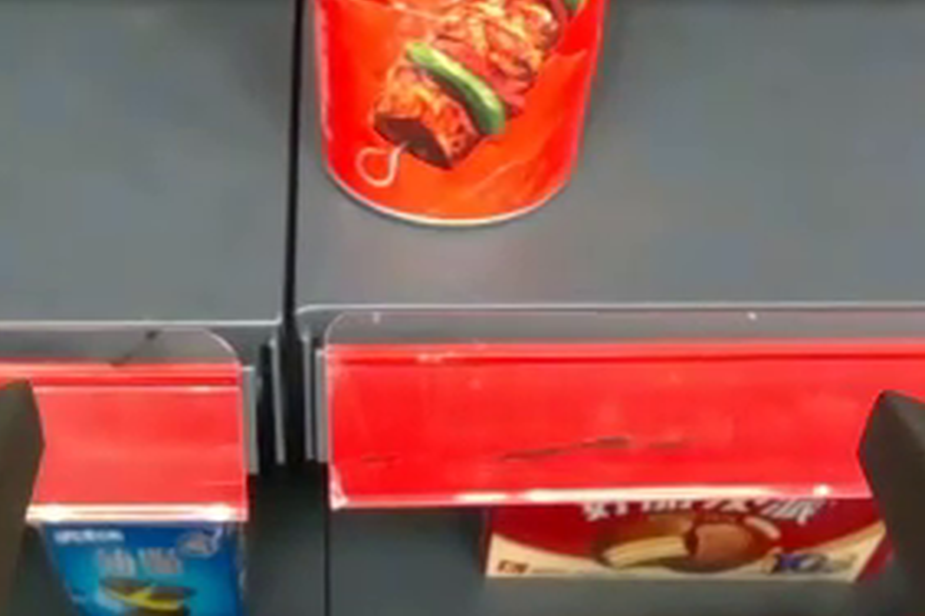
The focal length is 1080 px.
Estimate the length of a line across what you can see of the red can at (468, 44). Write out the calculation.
Physical size ≈ 6.3 cm
Endpoints: (316, 44), (598, 44)
Apparent size = 598 − 316 = 282 px
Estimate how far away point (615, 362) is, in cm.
24.6
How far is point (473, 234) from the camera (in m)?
0.264
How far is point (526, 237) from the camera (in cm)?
26.4
